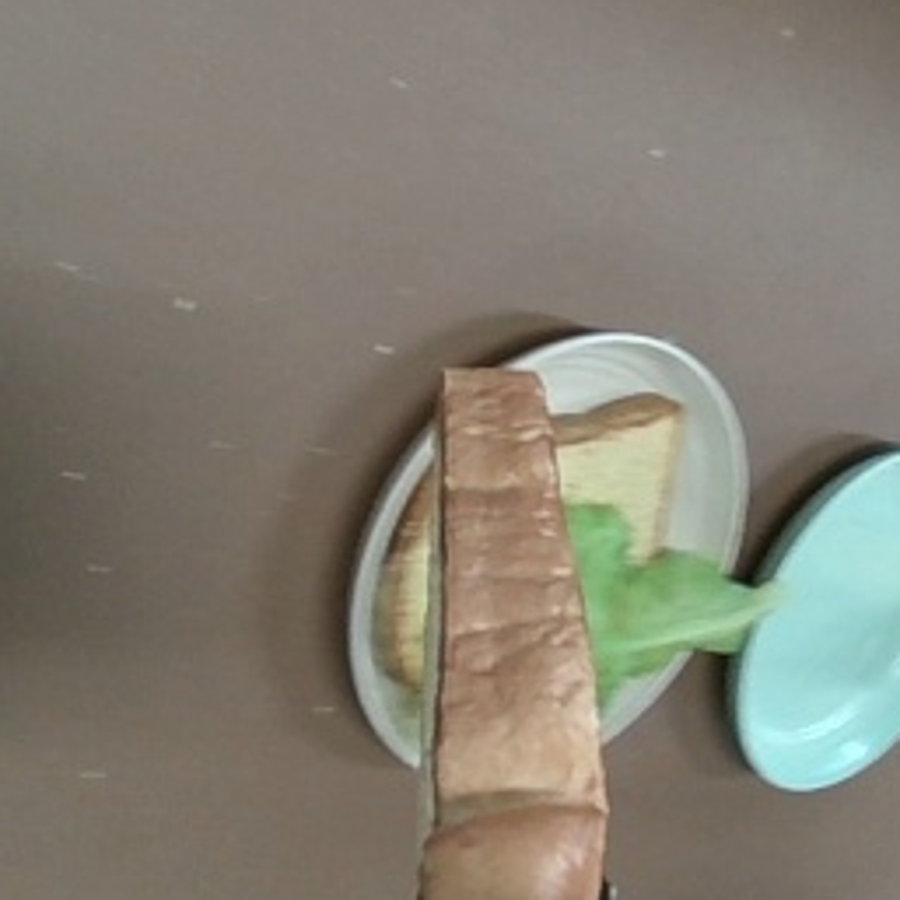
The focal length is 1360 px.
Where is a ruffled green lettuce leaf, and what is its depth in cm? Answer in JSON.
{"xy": [660, 600], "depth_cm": 57.5}
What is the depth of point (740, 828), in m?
0.756
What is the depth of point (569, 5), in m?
0.486
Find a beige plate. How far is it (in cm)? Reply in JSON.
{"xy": [365, 635], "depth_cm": 50.3}
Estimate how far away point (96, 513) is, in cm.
43.4
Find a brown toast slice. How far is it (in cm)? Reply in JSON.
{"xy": [516, 674], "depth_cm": 15.1}
